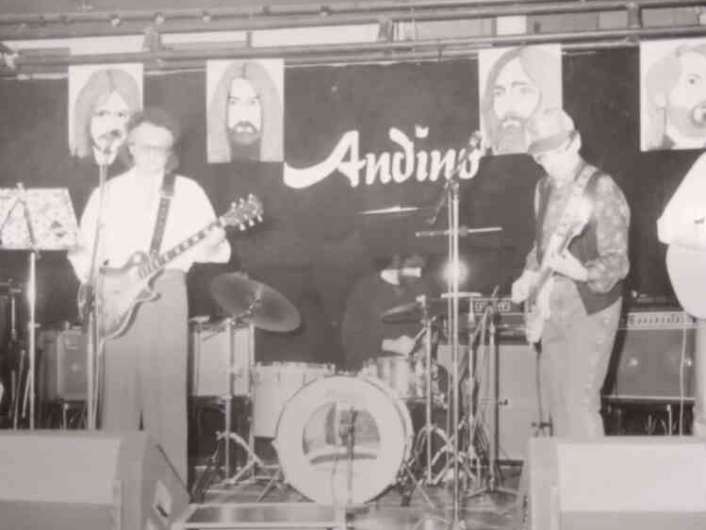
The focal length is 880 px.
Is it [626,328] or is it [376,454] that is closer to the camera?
[376,454]

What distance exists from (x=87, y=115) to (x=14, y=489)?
4323mm

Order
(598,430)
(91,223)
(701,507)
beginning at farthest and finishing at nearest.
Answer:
(91,223)
(598,430)
(701,507)

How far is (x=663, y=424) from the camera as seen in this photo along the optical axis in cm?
727

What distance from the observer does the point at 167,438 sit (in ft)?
16.1

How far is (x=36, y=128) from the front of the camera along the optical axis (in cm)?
788

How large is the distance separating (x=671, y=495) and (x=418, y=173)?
14.4 feet

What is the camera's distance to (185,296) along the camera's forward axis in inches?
198

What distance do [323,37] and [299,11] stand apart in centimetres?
188

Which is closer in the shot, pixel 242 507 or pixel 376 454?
pixel 242 507

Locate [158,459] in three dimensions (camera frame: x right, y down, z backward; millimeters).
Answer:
(-898, 901, -4102)

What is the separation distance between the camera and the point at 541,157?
14.8 ft

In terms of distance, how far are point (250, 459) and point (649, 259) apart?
3.67 m

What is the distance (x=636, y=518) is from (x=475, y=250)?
13.5 feet

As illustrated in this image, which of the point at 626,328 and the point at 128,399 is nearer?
the point at 128,399

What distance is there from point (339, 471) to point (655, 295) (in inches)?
125

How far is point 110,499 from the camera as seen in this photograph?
3829mm

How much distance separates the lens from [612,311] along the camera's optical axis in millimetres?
4310

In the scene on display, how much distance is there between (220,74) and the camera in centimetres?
738

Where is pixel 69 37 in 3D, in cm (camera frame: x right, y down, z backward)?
(-238, -191, -748)

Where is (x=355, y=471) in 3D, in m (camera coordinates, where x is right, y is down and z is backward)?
(0.02, 1.31, -5.60)

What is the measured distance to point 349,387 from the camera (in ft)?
18.2

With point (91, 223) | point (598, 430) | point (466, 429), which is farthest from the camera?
point (466, 429)
